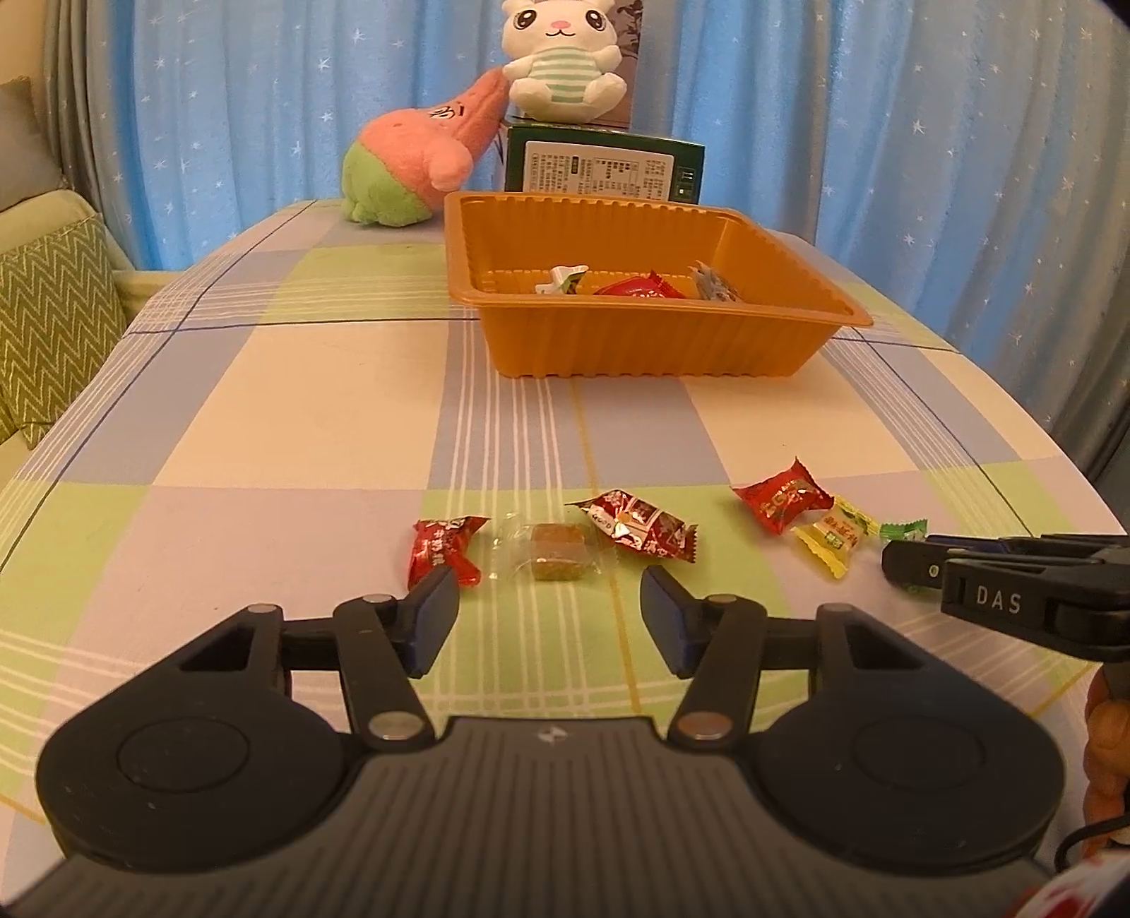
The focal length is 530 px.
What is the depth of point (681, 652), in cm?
9.6
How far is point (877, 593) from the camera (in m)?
0.20
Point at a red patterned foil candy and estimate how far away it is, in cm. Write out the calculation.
Position in the image: (639, 527)
Opposite edges: (584, 500), (696, 554)
Apparent span = sqrt((696 - 584)**2 + (554 - 500)**2) = 124 px
True span ~ 5.0 cm
Depth = focal length * true span / apparent span = 530 * 5.0 / 124 = 21.4 cm
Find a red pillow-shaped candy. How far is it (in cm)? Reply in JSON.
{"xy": [780, 494], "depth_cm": 22.6}
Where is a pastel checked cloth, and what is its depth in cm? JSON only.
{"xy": [282, 395], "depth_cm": 27.8}
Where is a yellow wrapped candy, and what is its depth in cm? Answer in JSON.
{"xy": [834, 532], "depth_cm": 21.4}
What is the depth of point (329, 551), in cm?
19.8
